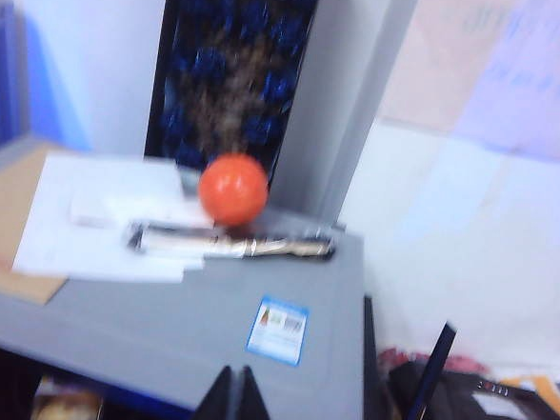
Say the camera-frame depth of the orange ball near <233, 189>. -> 0.449m
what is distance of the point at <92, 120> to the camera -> 0.843m
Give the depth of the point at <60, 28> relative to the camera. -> 0.760m
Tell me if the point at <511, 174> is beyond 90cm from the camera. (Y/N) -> N
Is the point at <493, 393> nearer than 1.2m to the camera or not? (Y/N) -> Y
